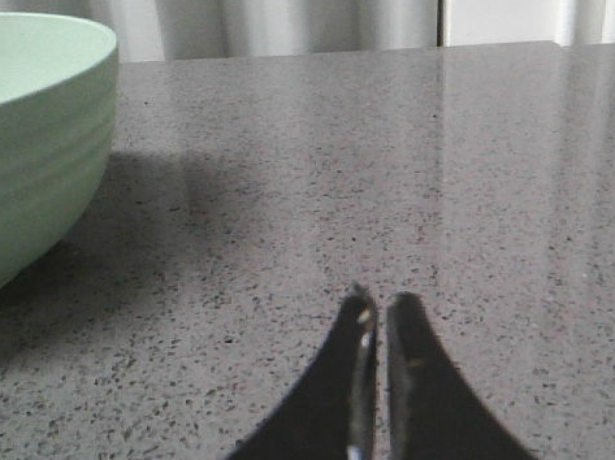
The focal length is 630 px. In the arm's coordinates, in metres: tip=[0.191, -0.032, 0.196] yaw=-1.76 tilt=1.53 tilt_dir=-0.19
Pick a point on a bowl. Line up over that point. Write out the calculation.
Bowl: pixel (16, 140)
Spot straight below the gripper: below the image
Error right in the image ≈ -0.121 m
Error up in the image ≈ 0.109 m
Image right, in the arm's axes = (cos(yaw), sin(yaw)) = (cos(-1.76), sin(-1.76)) = (-0.188, -0.982)
Image up, in the arm's axes = (-sin(yaw), cos(yaw)) = (0.982, -0.188)
Move = error right · image right + error up · image up = -0.121 · (-0.188, -0.982) + 0.109 · (0.982, -0.188) = (0.130, 0.098) m
Goal = tip + move = (0.191, -0.032) + (0.130, 0.098) = (0.321, 0.066) m
Length of the move = √(0.130² + 0.098²) = 0.163 m
Lined up to begin with (within 0.02 m)? 0.163 ≥ 0.02, so no
